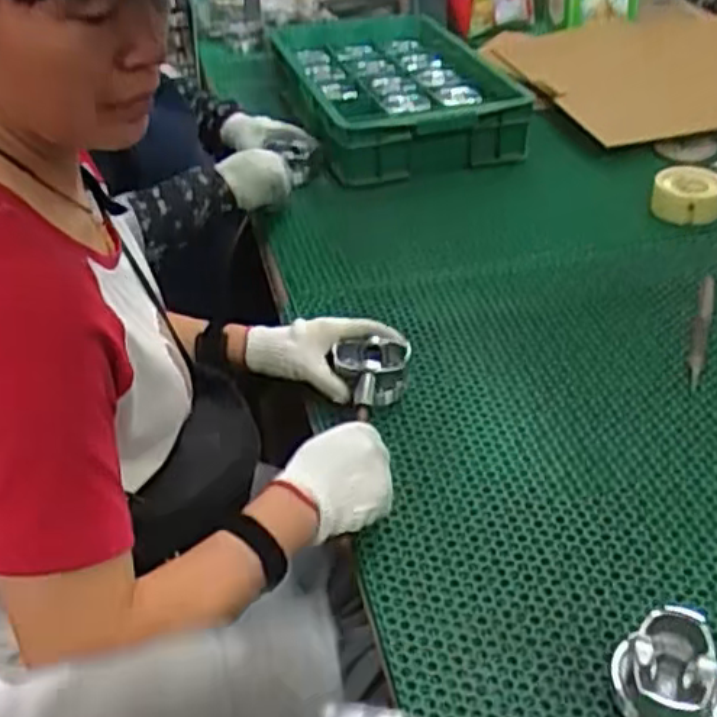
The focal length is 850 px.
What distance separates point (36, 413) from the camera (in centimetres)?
55.8

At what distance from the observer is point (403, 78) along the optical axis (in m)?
1.436

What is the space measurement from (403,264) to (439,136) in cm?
27.9

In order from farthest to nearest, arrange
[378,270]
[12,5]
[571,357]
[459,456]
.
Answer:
[378,270], [571,357], [459,456], [12,5]

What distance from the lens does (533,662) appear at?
2.176 feet

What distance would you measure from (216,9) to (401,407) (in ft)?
3.832

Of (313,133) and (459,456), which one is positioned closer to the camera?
(459,456)

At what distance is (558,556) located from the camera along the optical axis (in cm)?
74.4

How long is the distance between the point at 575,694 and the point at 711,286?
1.953 feet

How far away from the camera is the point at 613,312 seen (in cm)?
102.4

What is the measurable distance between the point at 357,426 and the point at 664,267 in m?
0.549

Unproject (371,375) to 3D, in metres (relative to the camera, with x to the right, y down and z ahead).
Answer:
(0.014, 0.018, 0.882)

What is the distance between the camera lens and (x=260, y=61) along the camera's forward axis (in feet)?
5.265

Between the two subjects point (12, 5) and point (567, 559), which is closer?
point (12, 5)

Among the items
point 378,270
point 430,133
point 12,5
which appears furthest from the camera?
point 430,133

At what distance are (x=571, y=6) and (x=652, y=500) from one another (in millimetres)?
1275

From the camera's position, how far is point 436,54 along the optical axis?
1507 mm

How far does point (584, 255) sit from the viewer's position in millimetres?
1122

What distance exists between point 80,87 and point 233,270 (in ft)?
1.760

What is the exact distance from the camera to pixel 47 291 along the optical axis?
534 mm

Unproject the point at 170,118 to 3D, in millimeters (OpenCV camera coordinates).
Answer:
(-270, -345, 1235)

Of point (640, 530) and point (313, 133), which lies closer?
point (640, 530)

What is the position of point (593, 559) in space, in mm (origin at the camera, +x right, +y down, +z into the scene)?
(205, 176, 739)
